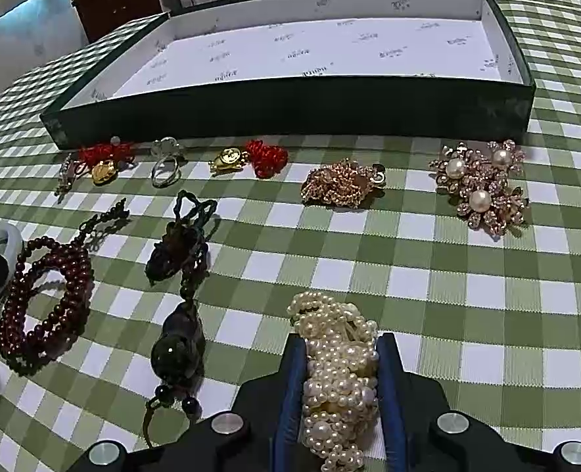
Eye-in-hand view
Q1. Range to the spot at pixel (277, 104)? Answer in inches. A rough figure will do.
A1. Around 8 in

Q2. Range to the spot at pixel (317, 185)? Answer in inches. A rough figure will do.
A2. Around 7 in

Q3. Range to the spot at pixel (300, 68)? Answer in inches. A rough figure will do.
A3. Around 11 in

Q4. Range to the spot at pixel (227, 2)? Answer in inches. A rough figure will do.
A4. Around 14 in

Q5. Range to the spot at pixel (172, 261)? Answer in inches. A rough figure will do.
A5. Around 7 in

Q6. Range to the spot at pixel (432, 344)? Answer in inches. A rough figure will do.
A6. Around 5 in

